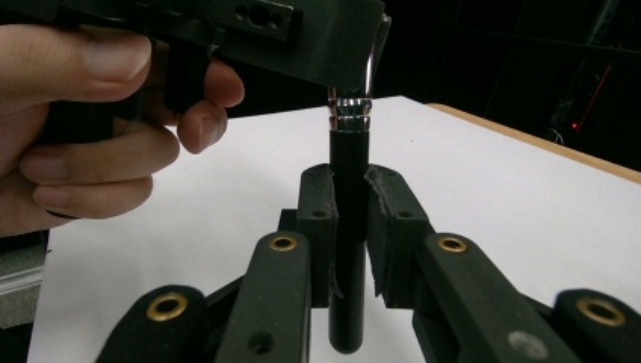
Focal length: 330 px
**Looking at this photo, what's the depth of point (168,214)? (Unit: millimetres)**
Approx. 252 millimetres

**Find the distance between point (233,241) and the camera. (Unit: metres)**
Approx. 0.228 metres

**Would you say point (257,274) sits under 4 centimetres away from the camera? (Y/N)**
N

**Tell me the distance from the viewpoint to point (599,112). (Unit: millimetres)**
Approx. 1569 millimetres

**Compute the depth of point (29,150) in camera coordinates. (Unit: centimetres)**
Approx. 12.1 centimetres

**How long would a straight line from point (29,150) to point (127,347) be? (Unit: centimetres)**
Approx. 11.7 centimetres

